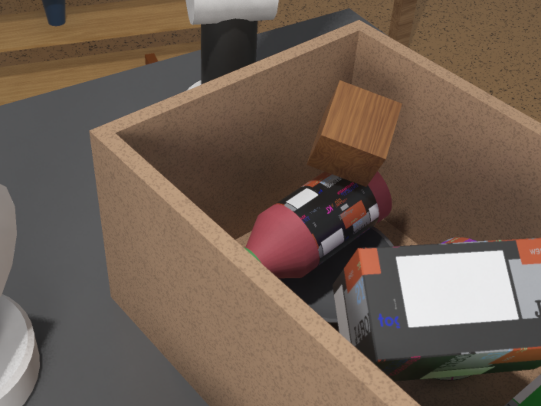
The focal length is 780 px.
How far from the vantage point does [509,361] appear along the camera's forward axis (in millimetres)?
449

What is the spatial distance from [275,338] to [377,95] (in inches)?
8.73

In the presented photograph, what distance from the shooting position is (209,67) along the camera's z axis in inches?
29.62

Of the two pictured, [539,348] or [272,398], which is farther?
[272,398]

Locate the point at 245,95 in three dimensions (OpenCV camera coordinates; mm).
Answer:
(-19, -82, 594)

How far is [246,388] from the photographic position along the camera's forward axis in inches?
19.71

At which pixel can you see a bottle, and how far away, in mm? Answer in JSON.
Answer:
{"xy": [316, 223], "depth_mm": 580}

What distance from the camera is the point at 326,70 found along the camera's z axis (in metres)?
0.646

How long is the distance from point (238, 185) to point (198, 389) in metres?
0.174

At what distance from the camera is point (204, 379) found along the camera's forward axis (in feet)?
1.812

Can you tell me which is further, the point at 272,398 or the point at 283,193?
the point at 283,193

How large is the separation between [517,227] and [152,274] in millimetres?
280

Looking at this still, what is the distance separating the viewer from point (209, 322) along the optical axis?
0.502 metres

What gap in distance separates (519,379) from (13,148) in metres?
0.517

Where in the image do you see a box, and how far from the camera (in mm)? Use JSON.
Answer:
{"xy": [457, 306], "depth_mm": 424}

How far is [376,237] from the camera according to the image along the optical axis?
0.645 m

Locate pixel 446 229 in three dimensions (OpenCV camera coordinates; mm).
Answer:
(149, 22, 663)

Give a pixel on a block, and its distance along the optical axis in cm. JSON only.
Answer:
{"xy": [355, 134], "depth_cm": 56.0}

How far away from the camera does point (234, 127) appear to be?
0.606m

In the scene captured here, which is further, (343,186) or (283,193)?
(283,193)
